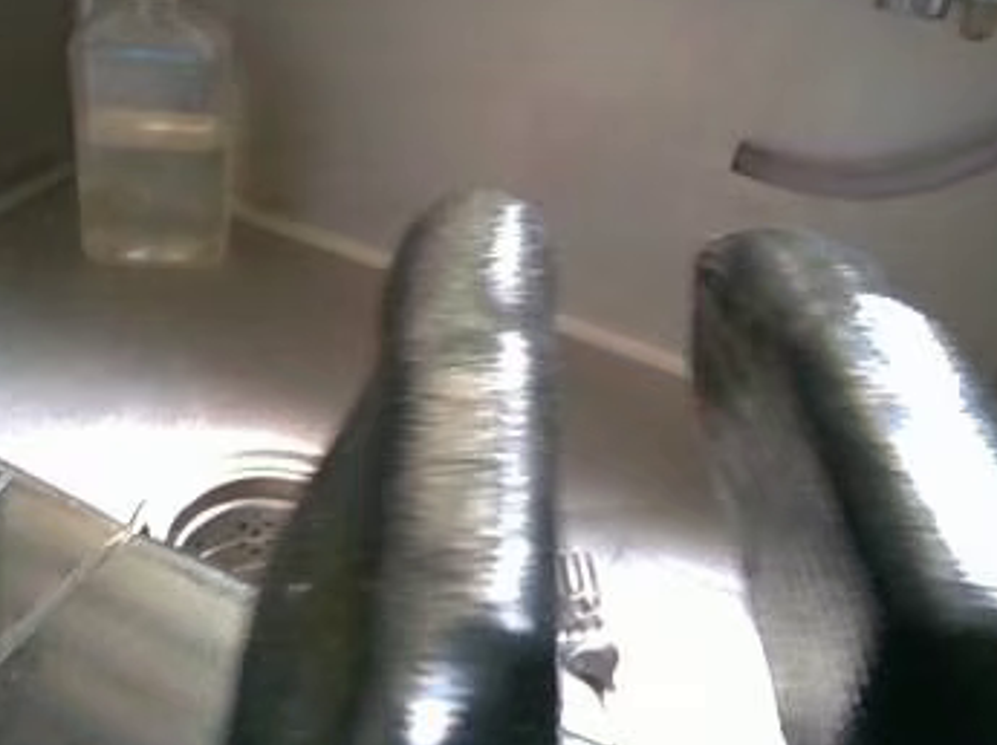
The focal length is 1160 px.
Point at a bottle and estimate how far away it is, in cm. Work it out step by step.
Position in the image: (151, 111)
Opposite edges: (73, 102), (238, 102)
Apparent size = 238 - 73 = 165 px
True size ≈ 8.2 cm
Depth = focal length × true size / apparent size = 1160 × 8.2 / 165 = 57.6 cm
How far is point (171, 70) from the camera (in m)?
0.575
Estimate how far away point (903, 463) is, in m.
0.063
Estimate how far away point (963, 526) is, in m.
0.060
